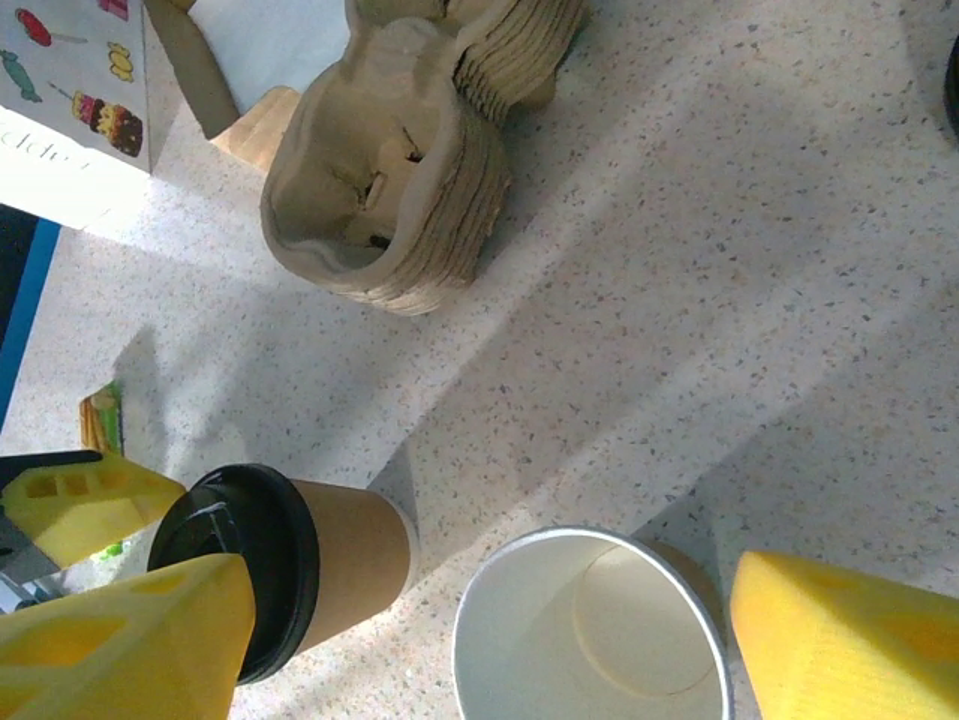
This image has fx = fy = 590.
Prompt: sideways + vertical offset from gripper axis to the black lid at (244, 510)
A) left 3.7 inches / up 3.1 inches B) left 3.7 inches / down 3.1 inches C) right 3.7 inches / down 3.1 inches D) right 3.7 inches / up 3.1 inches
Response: B

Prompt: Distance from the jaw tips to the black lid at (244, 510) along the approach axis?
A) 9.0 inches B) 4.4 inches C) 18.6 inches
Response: B

